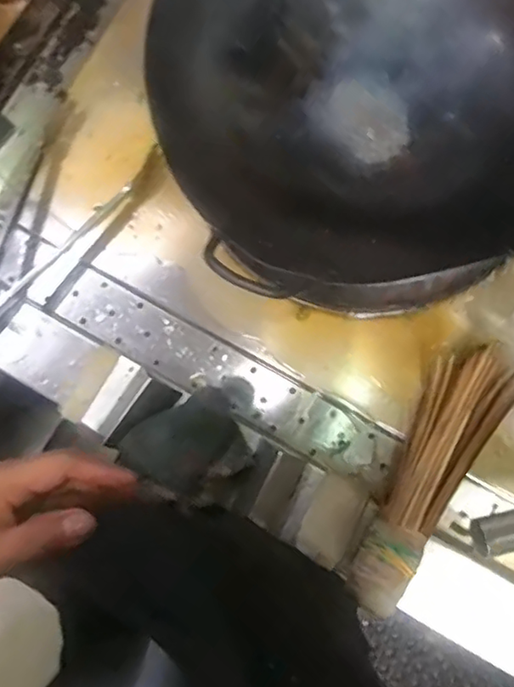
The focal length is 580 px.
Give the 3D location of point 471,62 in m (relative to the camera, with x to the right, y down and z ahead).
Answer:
(0.224, -0.293, 0.573)

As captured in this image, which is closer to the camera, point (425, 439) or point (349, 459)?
point (425, 439)

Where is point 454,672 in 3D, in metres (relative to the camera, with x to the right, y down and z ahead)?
(0.449, 0.740, 1.337)

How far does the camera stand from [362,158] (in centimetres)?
60.9

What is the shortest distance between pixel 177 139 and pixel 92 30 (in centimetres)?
33.2

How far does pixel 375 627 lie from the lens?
1366 millimetres

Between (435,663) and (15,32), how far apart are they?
1455mm

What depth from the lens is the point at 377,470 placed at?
65.2cm

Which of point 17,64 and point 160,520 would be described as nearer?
point 160,520

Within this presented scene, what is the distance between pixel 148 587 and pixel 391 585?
0.228 meters

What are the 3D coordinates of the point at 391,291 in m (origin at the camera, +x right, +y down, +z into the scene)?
(0.141, -0.055, 0.597)

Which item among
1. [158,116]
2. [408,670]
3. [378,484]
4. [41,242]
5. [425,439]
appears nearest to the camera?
[158,116]

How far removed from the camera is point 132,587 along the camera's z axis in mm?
568

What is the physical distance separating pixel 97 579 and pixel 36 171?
476 millimetres

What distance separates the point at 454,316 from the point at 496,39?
293 millimetres

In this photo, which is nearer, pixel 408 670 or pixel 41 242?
pixel 41 242

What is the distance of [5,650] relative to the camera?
0.731 feet

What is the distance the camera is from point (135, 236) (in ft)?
2.344

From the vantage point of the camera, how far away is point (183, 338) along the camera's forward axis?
0.706m

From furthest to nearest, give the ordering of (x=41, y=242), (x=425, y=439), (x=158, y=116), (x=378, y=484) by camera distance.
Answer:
1. (x=41, y=242)
2. (x=378, y=484)
3. (x=425, y=439)
4. (x=158, y=116)

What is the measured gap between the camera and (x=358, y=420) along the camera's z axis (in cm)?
65.9

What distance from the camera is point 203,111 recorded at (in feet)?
1.825

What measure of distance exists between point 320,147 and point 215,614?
0.473 metres
